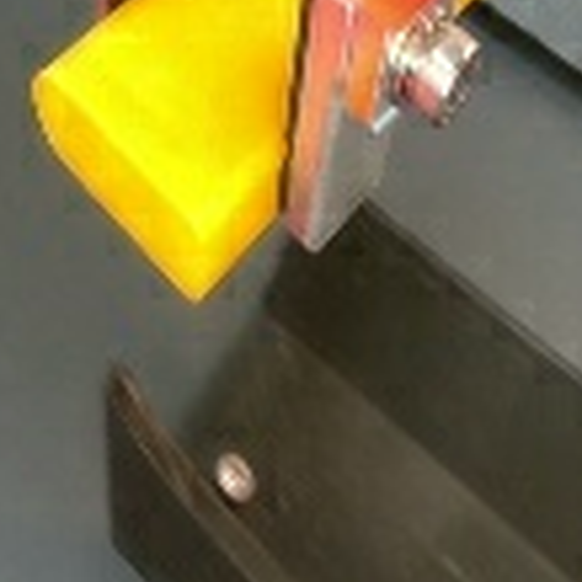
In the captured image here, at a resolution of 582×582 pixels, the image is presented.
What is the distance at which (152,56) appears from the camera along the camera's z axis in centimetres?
14.4

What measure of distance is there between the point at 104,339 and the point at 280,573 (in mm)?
108

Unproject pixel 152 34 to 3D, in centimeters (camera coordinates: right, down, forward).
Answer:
(-2.5, -3.4, 14.6)

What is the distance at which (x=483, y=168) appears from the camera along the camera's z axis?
0.332 m

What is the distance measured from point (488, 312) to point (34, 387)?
0.142 metres

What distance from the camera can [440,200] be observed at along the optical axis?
323 millimetres

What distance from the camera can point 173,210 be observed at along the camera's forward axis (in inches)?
5.16

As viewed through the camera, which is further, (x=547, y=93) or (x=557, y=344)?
(x=547, y=93)

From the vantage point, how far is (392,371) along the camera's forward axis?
0.270m

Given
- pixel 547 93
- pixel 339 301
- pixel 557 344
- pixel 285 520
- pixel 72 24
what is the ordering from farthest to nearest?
pixel 547 93 > pixel 72 24 > pixel 557 344 > pixel 339 301 > pixel 285 520

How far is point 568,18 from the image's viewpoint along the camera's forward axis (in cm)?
34.8

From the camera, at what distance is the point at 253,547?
19.4cm

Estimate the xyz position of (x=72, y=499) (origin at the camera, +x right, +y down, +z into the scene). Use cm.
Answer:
(-6.7, 4.8, 25.1)

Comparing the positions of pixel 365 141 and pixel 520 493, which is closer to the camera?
pixel 365 141

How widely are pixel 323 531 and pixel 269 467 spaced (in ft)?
0.070

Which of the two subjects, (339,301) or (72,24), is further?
(72,24)

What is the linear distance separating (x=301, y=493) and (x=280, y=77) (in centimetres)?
13.3

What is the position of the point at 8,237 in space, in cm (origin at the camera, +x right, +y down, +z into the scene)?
(-10.0, -1.4, 28.6)

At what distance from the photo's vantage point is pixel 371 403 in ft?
0.897

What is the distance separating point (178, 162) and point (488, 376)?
0.497 feet

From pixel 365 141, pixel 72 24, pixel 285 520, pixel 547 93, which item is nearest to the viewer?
pixel 365 141

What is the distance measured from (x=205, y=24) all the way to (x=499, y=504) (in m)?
0.162

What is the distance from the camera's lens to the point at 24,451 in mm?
254
